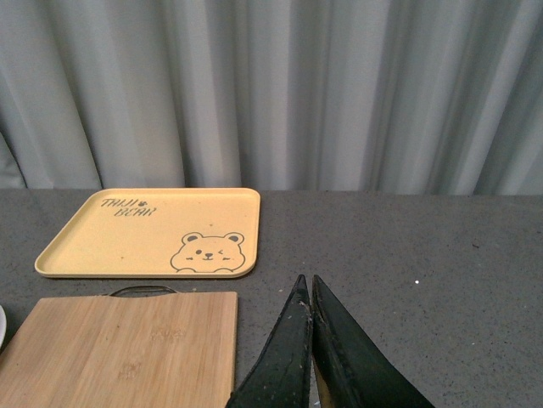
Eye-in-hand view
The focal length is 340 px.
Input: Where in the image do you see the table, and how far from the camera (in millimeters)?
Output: 407,256, 500 millimetres
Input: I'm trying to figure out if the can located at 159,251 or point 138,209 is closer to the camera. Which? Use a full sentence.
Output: I can't answer that: there isn't a can in the photo.
